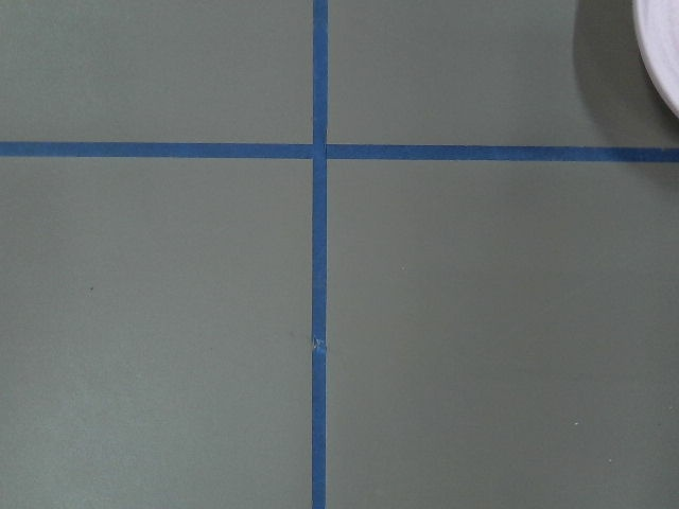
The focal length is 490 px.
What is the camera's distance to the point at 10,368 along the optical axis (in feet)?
1.167

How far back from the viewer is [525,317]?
35.0cm

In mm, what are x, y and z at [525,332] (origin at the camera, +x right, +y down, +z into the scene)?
(132, 53, 351)

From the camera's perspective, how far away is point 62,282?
0.350m

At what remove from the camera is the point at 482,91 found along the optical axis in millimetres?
335

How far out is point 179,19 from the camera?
333 mm

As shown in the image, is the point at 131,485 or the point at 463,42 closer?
the point at 463,42

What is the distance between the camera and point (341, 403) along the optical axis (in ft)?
1.170

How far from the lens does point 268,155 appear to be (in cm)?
34.1

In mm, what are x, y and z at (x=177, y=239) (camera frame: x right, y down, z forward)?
(-114, -13, 346)

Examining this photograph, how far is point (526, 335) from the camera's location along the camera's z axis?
0.351 metres

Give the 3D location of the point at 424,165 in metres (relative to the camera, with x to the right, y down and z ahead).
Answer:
(0.059, -0.063, 0.340)

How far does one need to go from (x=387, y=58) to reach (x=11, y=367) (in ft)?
1.134

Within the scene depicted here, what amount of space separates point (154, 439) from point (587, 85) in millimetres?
394

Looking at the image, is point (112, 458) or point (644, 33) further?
point (112, 458)

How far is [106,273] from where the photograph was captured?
1.144ft

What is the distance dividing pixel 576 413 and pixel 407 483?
13.2 centimetres

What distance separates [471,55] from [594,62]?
0.084 meters

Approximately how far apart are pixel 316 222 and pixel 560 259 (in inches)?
6.80

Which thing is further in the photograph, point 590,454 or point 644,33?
point 590,454

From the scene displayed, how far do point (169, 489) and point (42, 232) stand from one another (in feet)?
0.679
